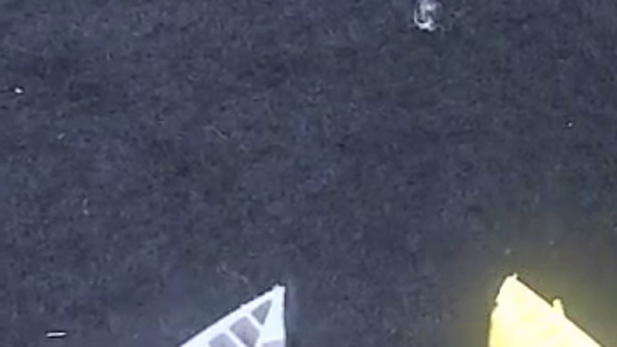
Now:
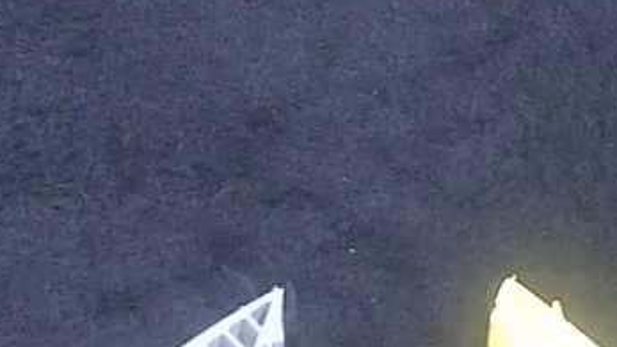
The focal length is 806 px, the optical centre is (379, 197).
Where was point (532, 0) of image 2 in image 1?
out of view
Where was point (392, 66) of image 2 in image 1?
out of view
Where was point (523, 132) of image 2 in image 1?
out of view
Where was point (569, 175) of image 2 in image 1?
out of view
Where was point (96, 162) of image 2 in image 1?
out of view
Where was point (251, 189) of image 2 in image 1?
out of view
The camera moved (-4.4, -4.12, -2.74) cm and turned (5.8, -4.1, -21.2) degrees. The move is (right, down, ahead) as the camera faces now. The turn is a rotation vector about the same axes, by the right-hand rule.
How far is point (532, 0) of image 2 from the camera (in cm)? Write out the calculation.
Same point in image 1: out of view, so can't triangulate
Depth by eye ≈ 24.3 cm
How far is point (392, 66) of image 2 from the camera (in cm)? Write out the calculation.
Same point in image 1: out of view, so can't triangulate
Depth by eye ≈ 21.8 cm
